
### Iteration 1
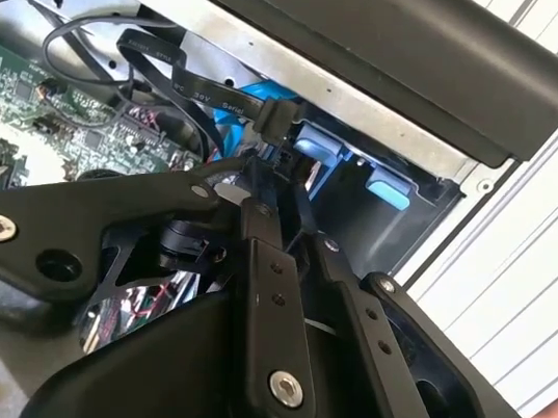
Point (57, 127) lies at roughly 0.298 metres from the camera.
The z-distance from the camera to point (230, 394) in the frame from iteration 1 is 0.068 metres.
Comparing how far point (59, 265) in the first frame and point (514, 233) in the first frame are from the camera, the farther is point (514, 233) in the first frame.

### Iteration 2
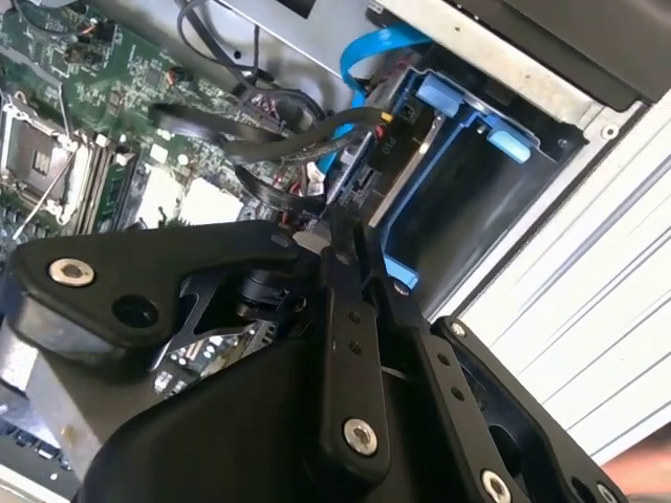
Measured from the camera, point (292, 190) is 0.324 metres away.
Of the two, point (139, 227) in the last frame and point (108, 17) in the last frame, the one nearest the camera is point (108, 17) in the last frame.
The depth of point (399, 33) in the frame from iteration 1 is 0.122 metres.
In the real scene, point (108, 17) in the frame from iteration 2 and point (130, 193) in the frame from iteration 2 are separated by 0.137 metres, point to point.
